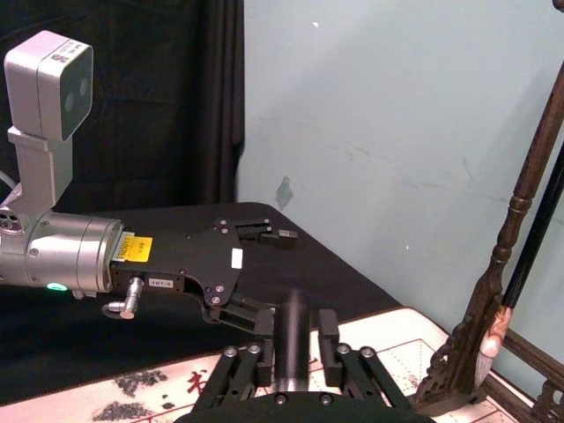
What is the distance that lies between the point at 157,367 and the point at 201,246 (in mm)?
140

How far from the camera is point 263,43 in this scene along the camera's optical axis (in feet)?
2.410

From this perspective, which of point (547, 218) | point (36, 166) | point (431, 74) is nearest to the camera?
point (36, 166)

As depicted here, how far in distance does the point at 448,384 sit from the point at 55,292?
1.406 ft

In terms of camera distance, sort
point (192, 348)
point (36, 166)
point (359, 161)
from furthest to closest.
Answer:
point (359, 161) → point (192, 348) → point (36, 166)

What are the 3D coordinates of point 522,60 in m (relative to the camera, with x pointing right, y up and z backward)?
(0.227, 0.142, -0.322)

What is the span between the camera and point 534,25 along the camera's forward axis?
31.1cm

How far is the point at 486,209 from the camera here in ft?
1.189

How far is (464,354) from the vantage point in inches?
10.98

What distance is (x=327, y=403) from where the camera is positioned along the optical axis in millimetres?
101

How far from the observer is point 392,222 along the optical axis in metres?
0.474

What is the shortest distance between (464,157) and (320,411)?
14.12 inches

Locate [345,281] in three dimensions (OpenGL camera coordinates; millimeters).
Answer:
(95, -101, -499)

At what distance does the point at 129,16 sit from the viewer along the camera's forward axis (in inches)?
27.00

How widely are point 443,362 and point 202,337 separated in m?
0.231

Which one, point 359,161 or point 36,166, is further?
point 359,161

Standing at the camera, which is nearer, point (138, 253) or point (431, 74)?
point (138, 253)

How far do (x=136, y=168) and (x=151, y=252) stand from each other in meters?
0.592

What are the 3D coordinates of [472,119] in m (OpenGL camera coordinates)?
(0.205, 0.098, -0.367)

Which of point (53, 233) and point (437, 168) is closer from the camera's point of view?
point (53, 233)

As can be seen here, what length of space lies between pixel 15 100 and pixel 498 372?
1.499 ft

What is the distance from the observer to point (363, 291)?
0.478m

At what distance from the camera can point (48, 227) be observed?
23.9cm
